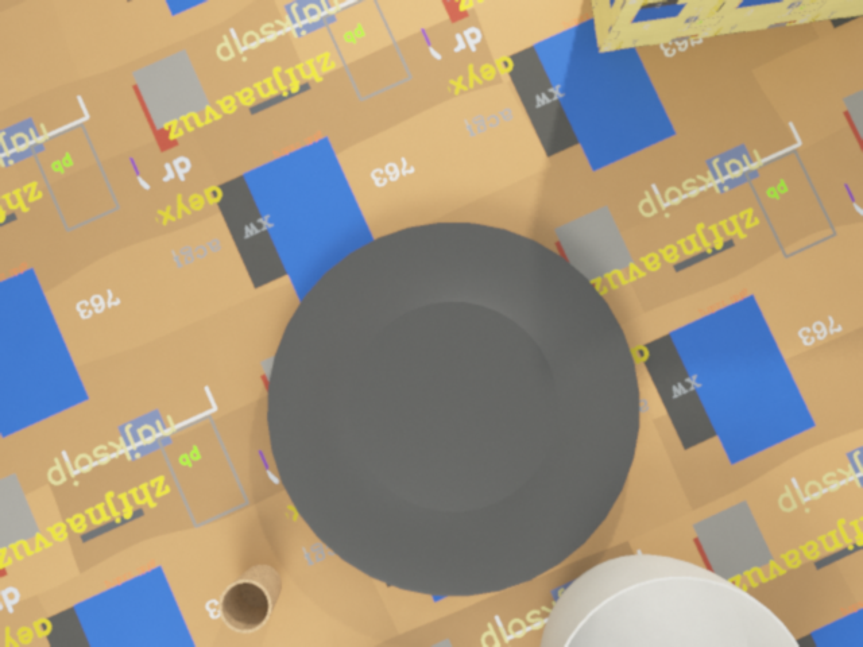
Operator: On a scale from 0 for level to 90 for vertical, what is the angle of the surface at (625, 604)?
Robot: Roughly 0 degrees.
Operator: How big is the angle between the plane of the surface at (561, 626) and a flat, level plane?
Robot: Roughly 88 degrees.
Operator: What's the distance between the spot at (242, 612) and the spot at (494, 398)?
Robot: Roughly 8.0 inches.
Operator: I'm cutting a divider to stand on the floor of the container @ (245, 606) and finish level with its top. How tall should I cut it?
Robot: Roughly 1.5 inches.
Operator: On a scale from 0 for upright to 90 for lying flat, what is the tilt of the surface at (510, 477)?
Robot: Roughly 90 degrees.
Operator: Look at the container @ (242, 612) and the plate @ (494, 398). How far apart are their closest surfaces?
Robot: Roughly 1.4 inches.
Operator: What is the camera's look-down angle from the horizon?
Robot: Roughly 87 degrees.
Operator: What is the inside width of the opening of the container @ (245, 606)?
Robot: Roughly 1.1 inches.
